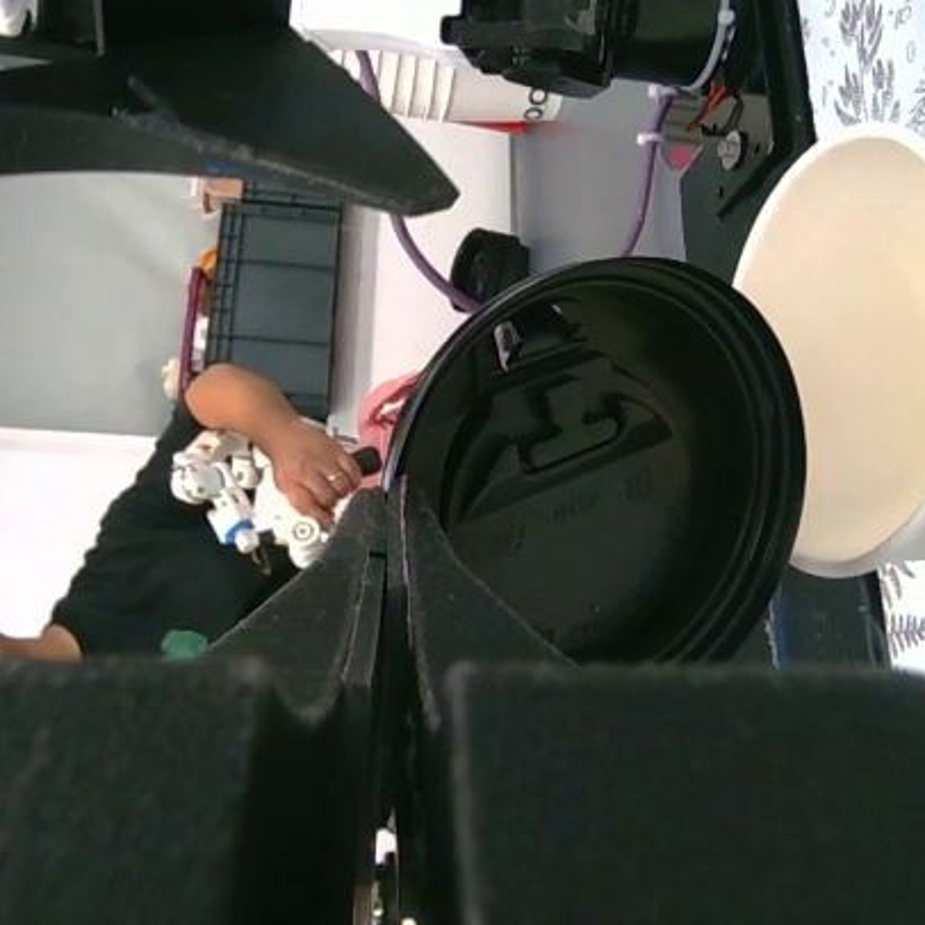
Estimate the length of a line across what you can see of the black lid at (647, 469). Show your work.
Real size ≈ 7.1 cm
Endpoints: (469, 320), (778, 579)
Size in the image = √((778 − 469)² + (579 − 320)²) = 403 px
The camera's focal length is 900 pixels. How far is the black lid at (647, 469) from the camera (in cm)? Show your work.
Distance from the camera = focal length × real size / size in the image = 900 × 7.1 / 403 = 15.9 cm
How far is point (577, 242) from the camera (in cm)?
75.2
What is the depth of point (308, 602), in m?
0.09
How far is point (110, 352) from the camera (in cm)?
265.5
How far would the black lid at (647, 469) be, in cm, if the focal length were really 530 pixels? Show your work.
Distance from the camera = focal length × real size / size in the image = 530 × 7.1 / 403 = 9.3 cm
